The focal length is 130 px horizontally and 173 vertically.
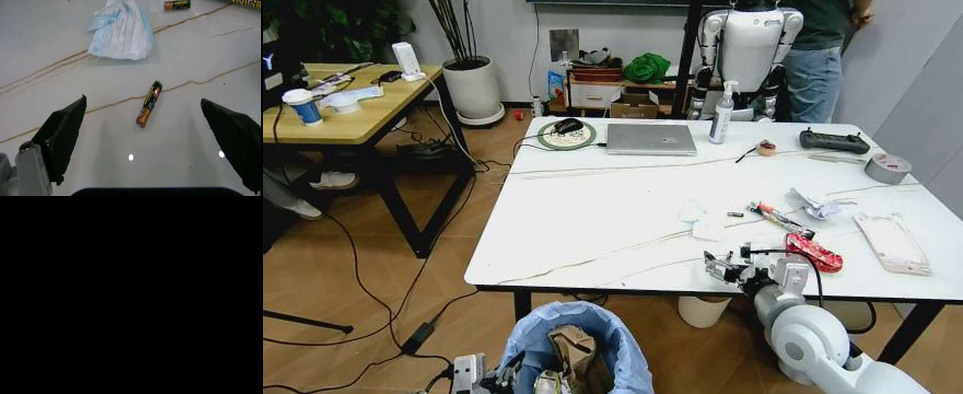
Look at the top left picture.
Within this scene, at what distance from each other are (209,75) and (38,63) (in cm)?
24.4

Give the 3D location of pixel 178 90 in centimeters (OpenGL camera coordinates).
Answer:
(5.5, 0.7, -14.6)

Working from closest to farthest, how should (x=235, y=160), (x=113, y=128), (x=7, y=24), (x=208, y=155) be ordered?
1. (x=235, y=160)
2. (x=208, y=155)
3. (x=113, y=128)
4. (x=7, y=24)

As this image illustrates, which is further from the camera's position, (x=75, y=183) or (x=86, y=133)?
(x=86, y=133)

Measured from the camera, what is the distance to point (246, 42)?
166mm

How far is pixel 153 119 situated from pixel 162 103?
0.058ft

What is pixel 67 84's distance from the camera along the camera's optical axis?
176mm

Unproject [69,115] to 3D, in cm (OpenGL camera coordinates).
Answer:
(-4.0, -0.8, -8.8)

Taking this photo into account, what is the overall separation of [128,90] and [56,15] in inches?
9.37

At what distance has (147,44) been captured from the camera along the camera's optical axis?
7.09 inches

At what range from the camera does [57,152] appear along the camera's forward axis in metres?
0.075

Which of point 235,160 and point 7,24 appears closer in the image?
point 235,160

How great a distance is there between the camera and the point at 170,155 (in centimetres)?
11.5

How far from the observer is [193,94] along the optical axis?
0.462 ft

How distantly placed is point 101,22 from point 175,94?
0.151 meters

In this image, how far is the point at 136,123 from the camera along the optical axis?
0.135 m

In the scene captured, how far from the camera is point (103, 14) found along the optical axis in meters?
0.223

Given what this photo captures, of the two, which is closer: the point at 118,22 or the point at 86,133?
the point at 86,133

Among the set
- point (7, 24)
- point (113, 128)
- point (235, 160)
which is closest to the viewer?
point (235, 160)

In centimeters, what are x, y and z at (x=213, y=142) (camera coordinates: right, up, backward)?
(7.5, -2.8, -11.6)

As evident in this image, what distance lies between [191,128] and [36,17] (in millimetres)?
349

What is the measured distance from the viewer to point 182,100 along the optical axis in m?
0.140

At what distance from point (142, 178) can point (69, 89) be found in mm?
123
